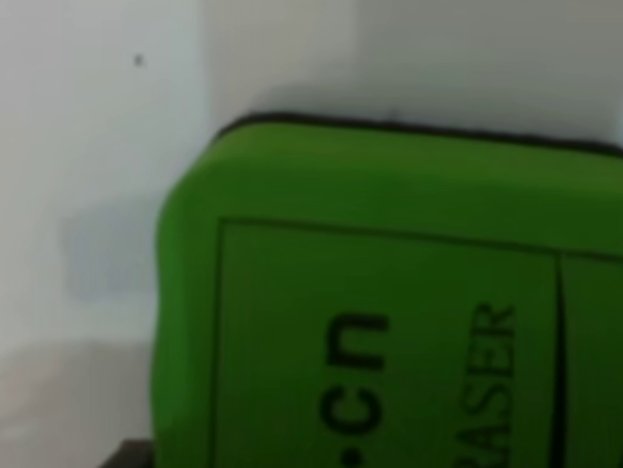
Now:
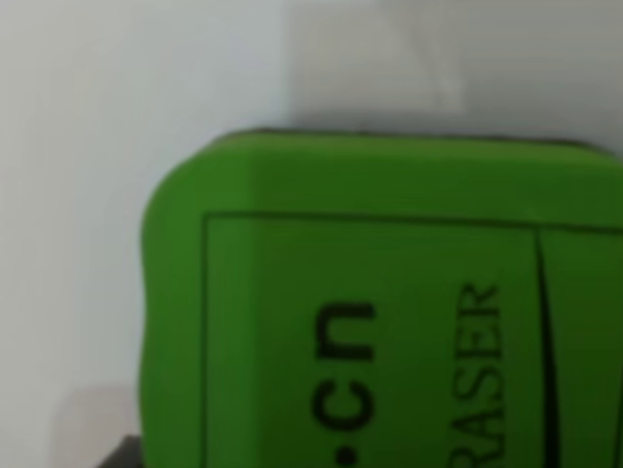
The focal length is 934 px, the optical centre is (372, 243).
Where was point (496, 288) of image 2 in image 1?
moved
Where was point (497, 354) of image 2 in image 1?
moved
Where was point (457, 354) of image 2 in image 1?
moved
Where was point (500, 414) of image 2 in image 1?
moved
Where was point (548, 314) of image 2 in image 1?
moved
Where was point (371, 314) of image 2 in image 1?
moved
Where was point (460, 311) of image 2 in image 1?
moved
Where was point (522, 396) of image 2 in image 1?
moved
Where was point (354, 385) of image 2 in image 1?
moved
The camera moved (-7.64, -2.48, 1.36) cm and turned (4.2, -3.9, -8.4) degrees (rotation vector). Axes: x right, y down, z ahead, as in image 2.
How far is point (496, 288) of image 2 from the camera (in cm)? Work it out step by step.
Match in image 1: it moved, so can't triangulate
Depth ≈ 9.6 cm
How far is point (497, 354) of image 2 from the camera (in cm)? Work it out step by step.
Match in image 1: it moved, so can't triangulate
Depth ≈ 9.7 cm
